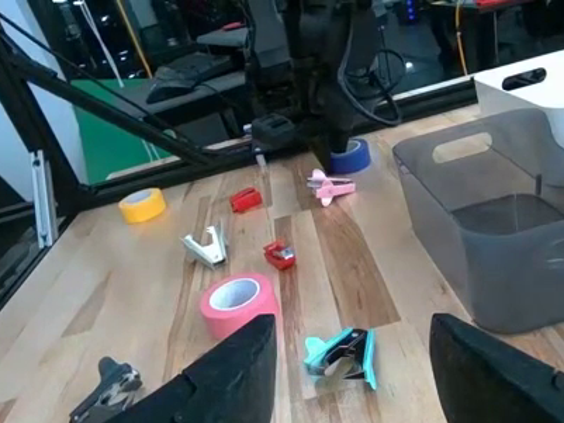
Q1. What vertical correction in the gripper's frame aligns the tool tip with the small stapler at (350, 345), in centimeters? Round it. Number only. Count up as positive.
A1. -11

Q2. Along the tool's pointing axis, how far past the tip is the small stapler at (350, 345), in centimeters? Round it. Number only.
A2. 17

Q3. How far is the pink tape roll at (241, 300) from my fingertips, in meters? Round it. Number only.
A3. 0.29

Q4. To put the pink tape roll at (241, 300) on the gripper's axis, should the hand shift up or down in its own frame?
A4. down

